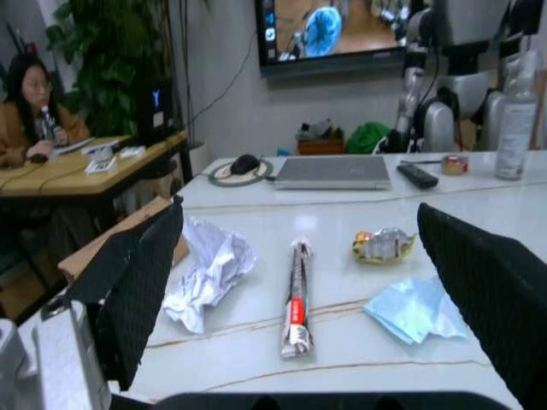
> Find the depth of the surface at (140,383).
about 0.34 metres
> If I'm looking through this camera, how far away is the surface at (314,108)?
about 2.52 metres
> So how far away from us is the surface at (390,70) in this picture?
about 2.28 metres
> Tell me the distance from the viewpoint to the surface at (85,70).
about 2.28 metres
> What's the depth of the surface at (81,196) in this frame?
about 1.13 metres
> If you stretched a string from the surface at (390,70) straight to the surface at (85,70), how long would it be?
about 2.54 metres
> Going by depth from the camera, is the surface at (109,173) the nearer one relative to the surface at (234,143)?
yes
